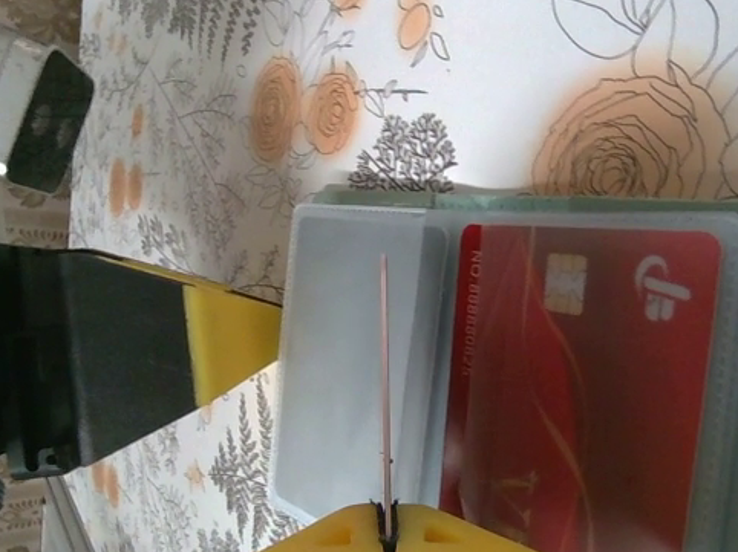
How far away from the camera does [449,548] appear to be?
0.073 m

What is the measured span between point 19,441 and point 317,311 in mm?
91

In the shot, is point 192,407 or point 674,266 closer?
point 674,266

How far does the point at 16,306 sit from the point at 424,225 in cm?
11.6

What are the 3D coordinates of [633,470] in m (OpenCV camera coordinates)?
(0.043, 0.032, 0.094)

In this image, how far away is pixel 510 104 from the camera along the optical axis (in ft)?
0.454

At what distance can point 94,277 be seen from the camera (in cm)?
16.4

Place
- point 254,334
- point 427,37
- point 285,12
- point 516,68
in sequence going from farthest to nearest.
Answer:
point 285,12 → point 254,334 → point 427,37 → point 516,68

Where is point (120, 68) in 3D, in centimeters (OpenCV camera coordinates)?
(-16.4, -13.7, 40.2)

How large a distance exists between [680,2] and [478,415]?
86mm

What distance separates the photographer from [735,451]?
0.086m

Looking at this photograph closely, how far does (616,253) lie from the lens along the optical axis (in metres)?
0.098

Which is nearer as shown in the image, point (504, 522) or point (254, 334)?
point (504, 522)

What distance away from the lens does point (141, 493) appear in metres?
0.350

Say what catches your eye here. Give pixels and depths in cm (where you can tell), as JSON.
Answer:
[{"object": "thin stiff card", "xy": [385, 386]}, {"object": "glossy red card", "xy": [584, 386], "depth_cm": 10.2}]

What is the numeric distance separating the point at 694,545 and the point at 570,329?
38 mm

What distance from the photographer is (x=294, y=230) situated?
7.04 inches

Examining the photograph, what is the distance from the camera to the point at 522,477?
0.112m
